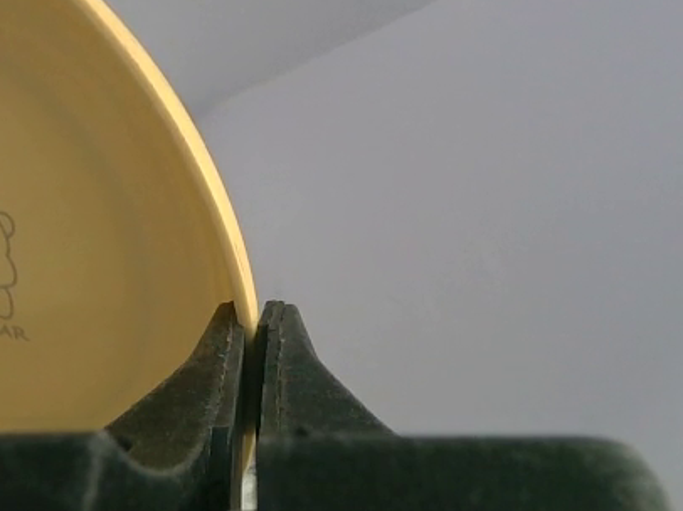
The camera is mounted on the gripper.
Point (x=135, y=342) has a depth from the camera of 16 cm.
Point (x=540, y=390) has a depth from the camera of 69 cm.
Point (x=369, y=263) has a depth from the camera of 76 cm.
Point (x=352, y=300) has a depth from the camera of 76 cm.
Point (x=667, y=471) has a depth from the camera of 64 cm.
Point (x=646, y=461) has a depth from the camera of 65 cm.
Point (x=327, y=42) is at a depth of 79 cm.
